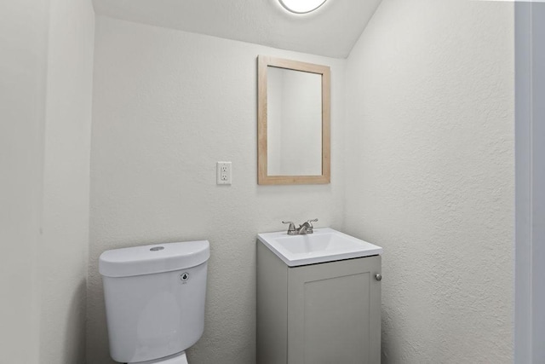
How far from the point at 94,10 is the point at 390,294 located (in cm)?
189

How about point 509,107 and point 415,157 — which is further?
point 415,157

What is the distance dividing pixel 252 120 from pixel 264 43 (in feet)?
1.41

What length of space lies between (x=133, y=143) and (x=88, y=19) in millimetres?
533

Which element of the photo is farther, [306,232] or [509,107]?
[306,232]

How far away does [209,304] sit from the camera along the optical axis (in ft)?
4.01

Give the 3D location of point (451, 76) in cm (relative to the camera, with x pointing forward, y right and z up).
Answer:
(87, 65, 39)

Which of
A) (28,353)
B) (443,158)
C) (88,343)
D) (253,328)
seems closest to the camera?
(28,353)

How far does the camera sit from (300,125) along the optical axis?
4.59 feet

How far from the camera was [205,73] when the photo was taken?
123 centimetres

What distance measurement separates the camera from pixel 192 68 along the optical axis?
3.97ft

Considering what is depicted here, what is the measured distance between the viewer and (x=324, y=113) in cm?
143

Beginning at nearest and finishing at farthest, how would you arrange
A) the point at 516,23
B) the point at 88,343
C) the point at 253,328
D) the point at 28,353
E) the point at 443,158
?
the point at 28,353 < the point at 516,23 < the point at 443,158 < the point at 88,343 < the point at 253,328

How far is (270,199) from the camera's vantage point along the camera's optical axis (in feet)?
4.38

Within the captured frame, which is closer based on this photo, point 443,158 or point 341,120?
point 443,158

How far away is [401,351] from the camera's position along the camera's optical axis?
3.52 feet

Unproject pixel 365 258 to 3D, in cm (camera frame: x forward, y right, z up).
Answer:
(102, 40, -33)

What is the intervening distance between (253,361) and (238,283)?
44 cm

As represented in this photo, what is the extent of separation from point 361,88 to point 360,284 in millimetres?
1019

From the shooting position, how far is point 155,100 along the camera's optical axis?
3.78 feet

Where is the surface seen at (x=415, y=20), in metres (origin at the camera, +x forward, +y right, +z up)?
(1.01, 0.61, 0.69)

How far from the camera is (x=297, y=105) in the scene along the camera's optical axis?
1394 mm

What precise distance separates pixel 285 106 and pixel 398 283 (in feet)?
3.48
